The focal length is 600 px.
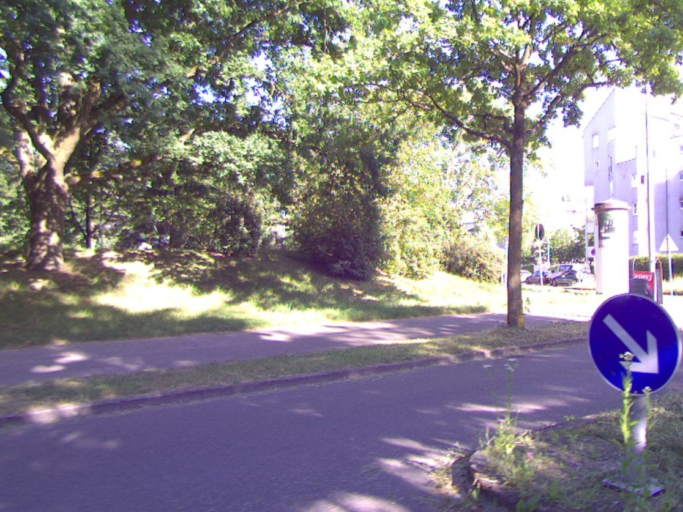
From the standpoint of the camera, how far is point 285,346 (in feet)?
40.0

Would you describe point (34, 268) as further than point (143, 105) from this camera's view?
Yes

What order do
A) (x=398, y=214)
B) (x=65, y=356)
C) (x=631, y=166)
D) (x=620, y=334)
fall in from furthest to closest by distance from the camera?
(x=631, y=166)
(x=398, y=214)
(x=65, y=356)
(x=620, y=334)

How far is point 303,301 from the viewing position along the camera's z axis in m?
19.6

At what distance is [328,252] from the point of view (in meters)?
25.5

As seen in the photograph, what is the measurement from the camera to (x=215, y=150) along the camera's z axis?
14.6m

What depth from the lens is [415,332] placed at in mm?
13875

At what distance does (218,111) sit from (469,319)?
9760mm

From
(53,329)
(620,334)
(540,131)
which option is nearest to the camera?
(620,334)

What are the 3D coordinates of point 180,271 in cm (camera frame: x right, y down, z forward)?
(-537, 52, 2100)

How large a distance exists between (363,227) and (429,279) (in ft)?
25.8

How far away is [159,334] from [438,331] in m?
6.25

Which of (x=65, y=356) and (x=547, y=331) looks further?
(x=547, y=331)

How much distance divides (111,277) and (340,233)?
8.82 meters

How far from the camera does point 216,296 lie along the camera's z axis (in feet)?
63.3

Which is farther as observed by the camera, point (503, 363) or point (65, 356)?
point (65, 356)

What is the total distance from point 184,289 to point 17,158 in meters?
6.41

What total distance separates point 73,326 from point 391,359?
751 cm

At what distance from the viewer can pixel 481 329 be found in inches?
525

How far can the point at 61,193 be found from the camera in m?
20.0

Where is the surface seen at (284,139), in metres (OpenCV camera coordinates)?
(-1.73, -3.51, 19.11)

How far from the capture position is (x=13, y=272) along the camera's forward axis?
762 inches

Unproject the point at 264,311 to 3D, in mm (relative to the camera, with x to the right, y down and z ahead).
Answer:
(-2128, 1496, 17193)
